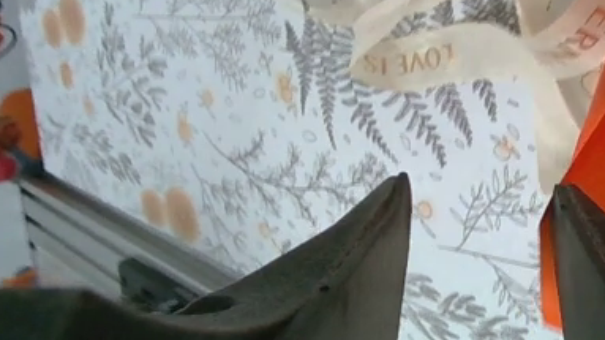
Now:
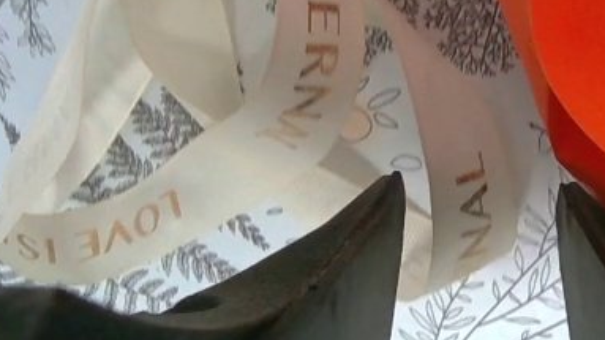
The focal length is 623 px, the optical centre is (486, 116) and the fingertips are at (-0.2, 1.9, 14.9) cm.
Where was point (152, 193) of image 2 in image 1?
[439, 41]
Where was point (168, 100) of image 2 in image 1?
out of view
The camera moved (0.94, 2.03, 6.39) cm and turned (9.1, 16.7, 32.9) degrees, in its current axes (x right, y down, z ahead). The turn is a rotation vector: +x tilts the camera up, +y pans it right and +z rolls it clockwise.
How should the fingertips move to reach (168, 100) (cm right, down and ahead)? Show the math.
In image 1: out of view, so can't triangulate
Depth by eye ~ 17.5 cm
Right of the camera = (x - centre x) * depth / focal length = (168 - 486) * 17.5 / 623 = -8.9 cm
Down from the camera = (y - centre y) * depth / focal length = (100 - 116) * 17.5 / 623 = -0.4 cm
From the fingertips = (right, down, depth) - fingertips = (-8.9, -0.4, 17.5) - (-0.2, 1.9, 14.9) = (-8.7, -2.3, 2.6) cm
Between the fingers? no
